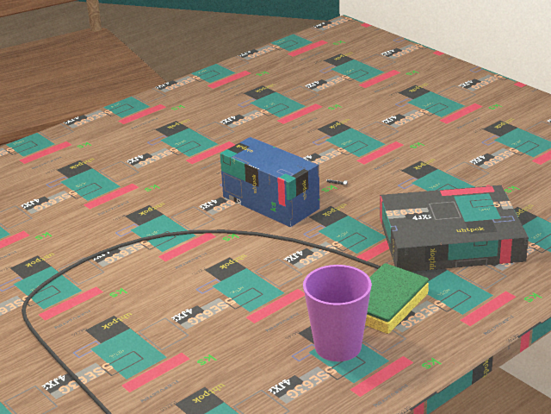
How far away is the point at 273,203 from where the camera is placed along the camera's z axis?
1633 mm

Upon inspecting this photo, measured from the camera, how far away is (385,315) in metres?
1.406

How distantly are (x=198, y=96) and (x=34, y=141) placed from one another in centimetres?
30.1

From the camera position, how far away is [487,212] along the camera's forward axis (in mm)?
1568

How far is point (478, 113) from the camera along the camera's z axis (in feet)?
6.253

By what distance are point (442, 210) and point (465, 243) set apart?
8.2cm

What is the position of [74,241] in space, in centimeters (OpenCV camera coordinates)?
(-28.6, 5.0, 162.1)

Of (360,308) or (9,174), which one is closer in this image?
(360,308)

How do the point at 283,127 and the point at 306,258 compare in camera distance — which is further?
the point at 283,127

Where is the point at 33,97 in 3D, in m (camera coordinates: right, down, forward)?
(-0.519, -0.233, 2.440)

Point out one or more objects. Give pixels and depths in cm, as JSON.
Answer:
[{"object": "box", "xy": [270, 181], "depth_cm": 161.6}]

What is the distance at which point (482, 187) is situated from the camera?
162.4cm

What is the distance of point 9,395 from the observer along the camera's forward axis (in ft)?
4.410

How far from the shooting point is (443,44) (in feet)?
6.920

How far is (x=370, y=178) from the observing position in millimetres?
1737

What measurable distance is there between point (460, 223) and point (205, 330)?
0.381 m

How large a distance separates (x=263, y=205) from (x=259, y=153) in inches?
3.07

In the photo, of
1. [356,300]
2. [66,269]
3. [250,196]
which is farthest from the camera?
[250,196]
